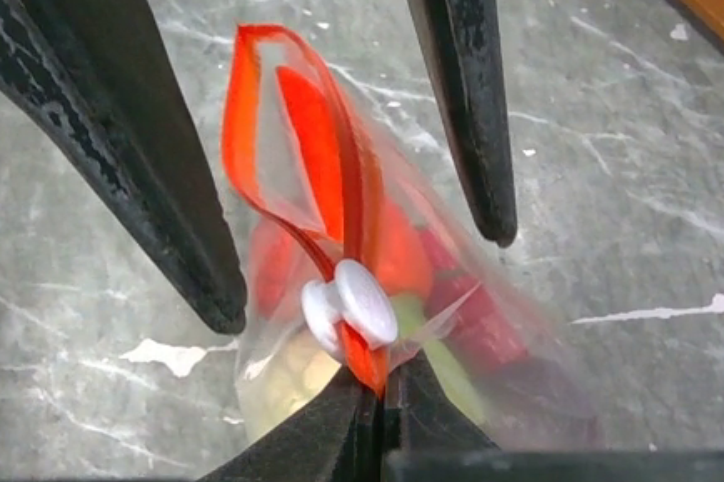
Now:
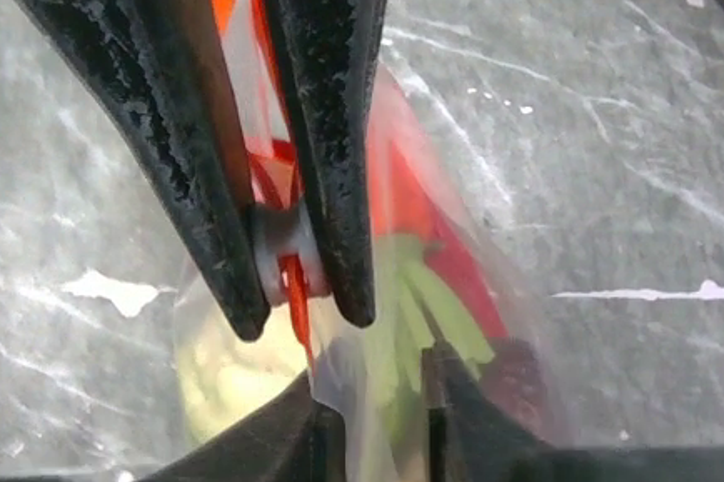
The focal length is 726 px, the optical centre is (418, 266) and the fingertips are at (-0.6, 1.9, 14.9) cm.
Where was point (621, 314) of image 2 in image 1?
[638, 334]
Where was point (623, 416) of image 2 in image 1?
[649, 430]
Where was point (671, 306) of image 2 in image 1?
[685, 321]
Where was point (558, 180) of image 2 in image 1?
[565, 214]
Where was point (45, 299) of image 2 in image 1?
[105, 367]
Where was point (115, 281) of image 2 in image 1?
[167, 345]
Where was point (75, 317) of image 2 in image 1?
[134, 382]
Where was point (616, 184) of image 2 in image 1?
[621, 212]
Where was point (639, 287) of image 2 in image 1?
[653, 307]
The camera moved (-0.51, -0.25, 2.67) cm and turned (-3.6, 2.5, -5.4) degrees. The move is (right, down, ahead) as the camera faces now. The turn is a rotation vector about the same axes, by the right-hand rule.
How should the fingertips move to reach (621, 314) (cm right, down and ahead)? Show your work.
Match in image 1: (638, 334)
Lens distortion: small
Without the rotation = (638, 334) rotated by (3.6, -2.5, 5.4) degrees = (598, 306)
Disparity in x = 598 − 621 = -23 px
Pixels from centre = 598 − 418 = 180 px
Depth = (focal length × move right − pixels from centre × move ahead) / disparity = (726 × (-0.51) − 180 × 2.67) / (-23) = (-370.26 − 480.6) / (-23) = -850.86 / (-23) = 37.0 cm
Right of the camera = (x − centre x) × depth / focal length = (621 − 418) × 37.0 / 726 = 10.3 cm
Down from the camera = (y − centre y) × depth / focal length = (314 − 266) × 37.0 / 726 = 2.4 cm
Offset = (right, down, depth) − fingertips = (10.3, 2.4, 37.0) − (-0.6, 1.9, 14.9) = (10.9, 0.5, 22.1) cm
Is that point where the fingertips would close? no
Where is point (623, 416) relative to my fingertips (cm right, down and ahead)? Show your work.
Match in image 1: (649, 430)
Lens distortion: small
Without the rotation = (649, 430) rotated by (3.6, -2.5, 5.4) degrees = (598, 400)
Disparity in x = 598 − 623 = -25 px
Pixels from centre = 598 − 418 = 180 px
Depth = (focal length × move right − pixels from centre × move ahead) / disparity = (726 × (-0.51) − 180 × 2.67) / (-25) = (-370.26 − 480.6) / (-25) = -850.86 / (-25) = 34.0 cm
Right of the camera = (x − centre x) × depth / focal length = (623 − 418) × 34.0 / 726 = 9.6 cm
Down from the camera = (y − centre y) × depth / focal length = (416 − 266) × 34.0 / 726 = 7.0 cm
Offset = (right, down, depth) − fingertips = (9.6, 7.0, 34.0) − (-0.6, 1.9, 14.9) = (10.2, 5.1, 19.1) cm
Is that point where the fingertips would close? no
